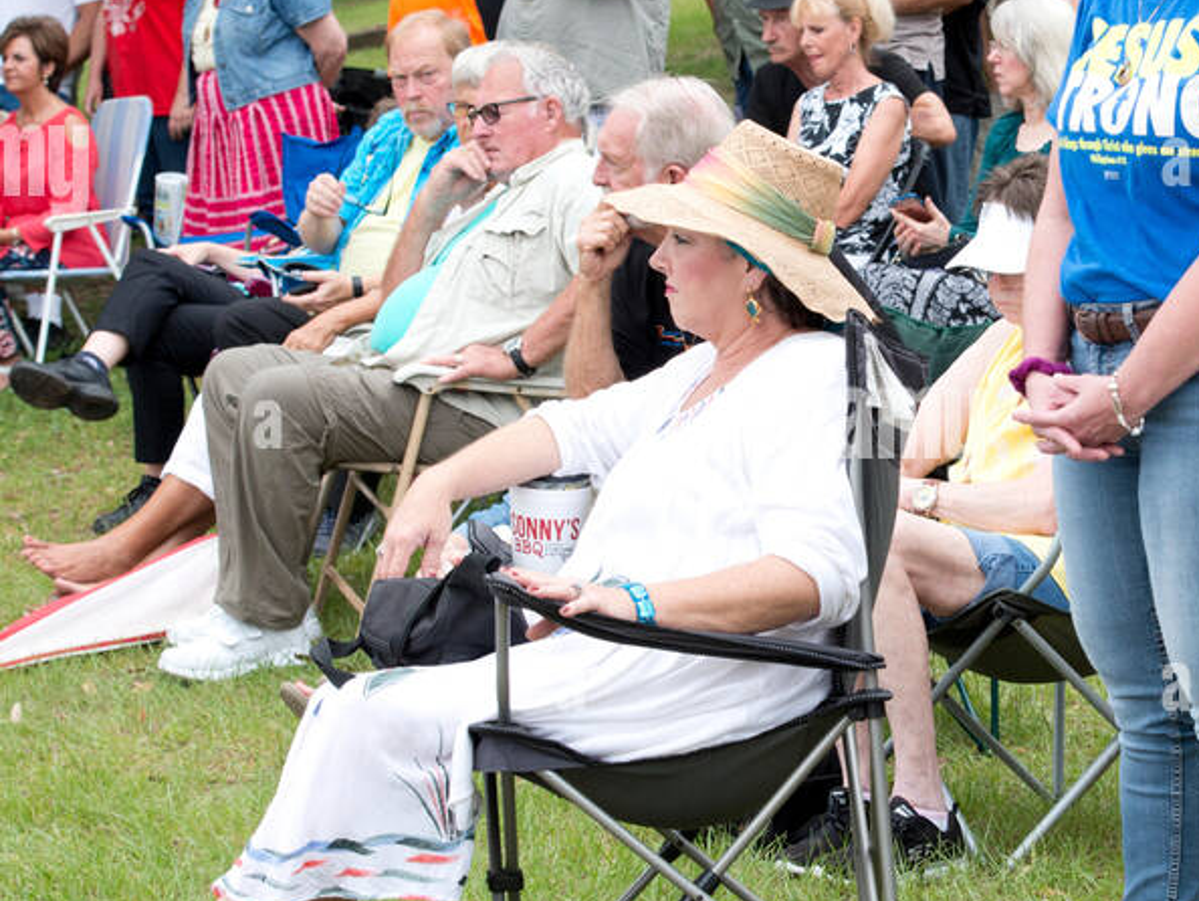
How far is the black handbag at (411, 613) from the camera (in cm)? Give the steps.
Edge pixels: (322, 673), (510, 552)
True size ≈ 37.8 cm
Size in pixels = √((510 - 322)² + (673 - 552)²) = 224 px
Focal length ≈ 2760 px
Depth = focal length · true size / size in pixels = 2760 · 37.8 / 224 = 465.7 cm
